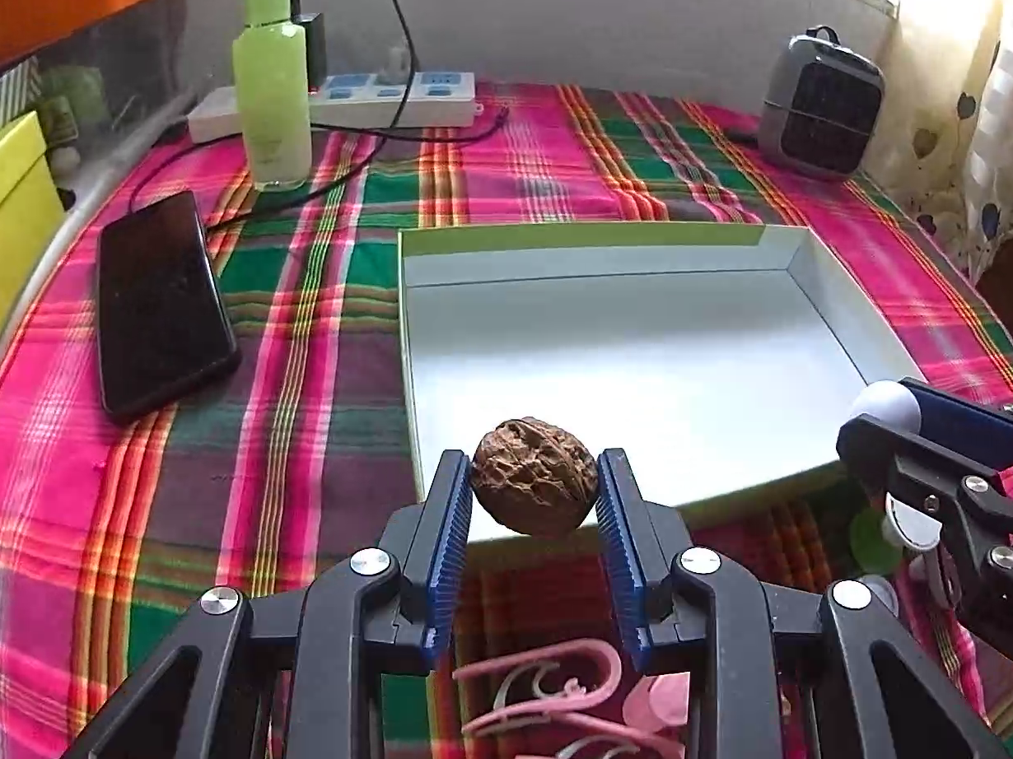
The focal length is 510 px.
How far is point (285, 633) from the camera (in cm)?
6.2
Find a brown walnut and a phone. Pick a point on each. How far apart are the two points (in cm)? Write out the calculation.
Brown walnut: at (534, 486), depth ≈ 10.6 cm
Phone: at (158, 304), depth ≈ 20.6 cm
Gap across the image ≈ 19.5 cm
Depth gap = 20.6 − 10.6 = 10.0 cm
Straight-line distance = √(gap across the image² + depth gap²) = √(19.5² + 10.0²) = 21.9 cm
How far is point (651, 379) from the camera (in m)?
0.224
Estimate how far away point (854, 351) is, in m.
0.245
